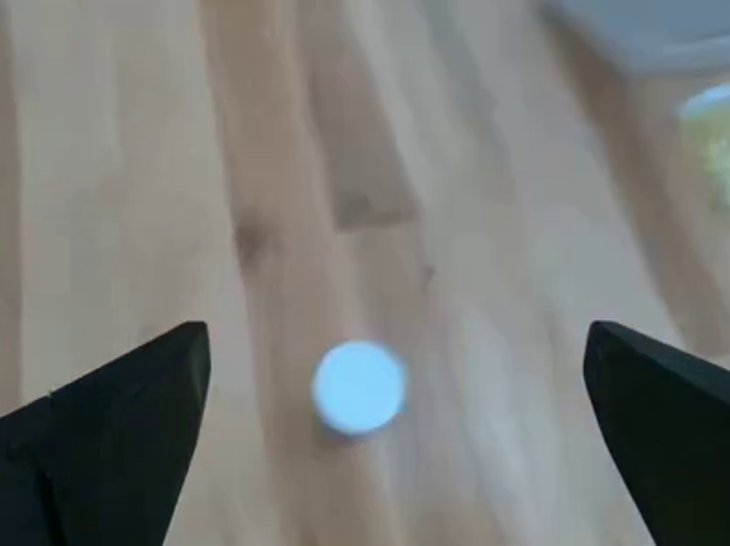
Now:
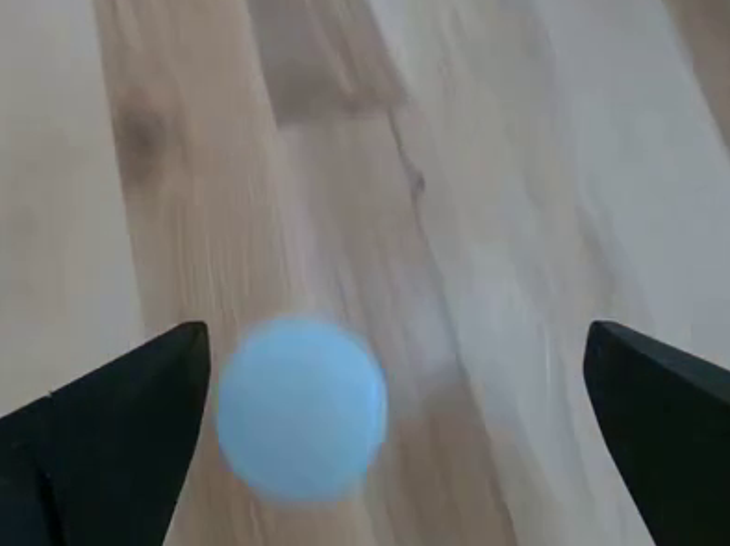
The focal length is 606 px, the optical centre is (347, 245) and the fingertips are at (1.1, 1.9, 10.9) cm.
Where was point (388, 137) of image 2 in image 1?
[409, 240]
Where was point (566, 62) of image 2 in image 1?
[527, 190]
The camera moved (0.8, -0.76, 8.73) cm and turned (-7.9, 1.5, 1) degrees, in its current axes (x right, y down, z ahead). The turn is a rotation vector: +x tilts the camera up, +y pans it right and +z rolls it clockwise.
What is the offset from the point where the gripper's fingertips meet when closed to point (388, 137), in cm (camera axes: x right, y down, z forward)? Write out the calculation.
In image 1: (409, 240)
Lens distortion: small
Corrected for the turn = (409, 240) rotated by (7.9, -1.5, -1) degrees = (393, 155)
Disparity in y = 155 - 137 = 18 px
Pixels from centre = 155 - 245 = -90 px
Depth = (focal length * move down - pixels from centre * move ahead) / disparity = (606 * (-0.76) - (-90) * 8.73) / 18 = (-460.56 - (-785.7)) / 18 = 325.14 / 18 = 18.1 cm
Right of the camera = (x - centre x) * depth / focal length = (388 - 347) * 18.1 / 606 = 1.2 cm
Down from the camera = (y - centre y) * depth / focal length = (137 - 245) * 18.1 / 606 = -3.2 cm
Offset = (right, down, depth) - fingertips = (1.2, -3.2, 18.1) - (1.1, 1.9, 10.9) = (0.1, -5.1, 7.2) cm
If I closed now, would that point be between the fingertips? no
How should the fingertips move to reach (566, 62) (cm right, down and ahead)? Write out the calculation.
In image 1: (527, 190)
Lens distortion: small
Corrected for the turn = (527, 190) rotated by (7.9, -1.5, -1) degrees = (512, 102)
Disparity in x = 512 - 566 = -54 px
Pixels from centre = 512 - 347 = 165 px
Depth = (focal length * move right - pixels from centre * move ahead) / disparity = (606 * 0.8 - 165 * 8.73) / (-54) = (484.8 - 1440.45) / (-54) = -955.65 / (-54) = 17.7 cm
Right of the camera = (x - centre x) * depth / focal length = (566 - 347) * 17.7 / 606 = 6.4 cm
Down from the camera = (y - centre y) * depth / focal length = (62 - 245) * 17.7 / 606 = -5.3 cm
Offset = (right, down, depth) - fingertips = (6.4, -5.3, 17.7) - (1.1, 1.9, 10.9) = (5.3, -7.2, 6.8) cm
If I closed now, would that point be between the fingertips? no
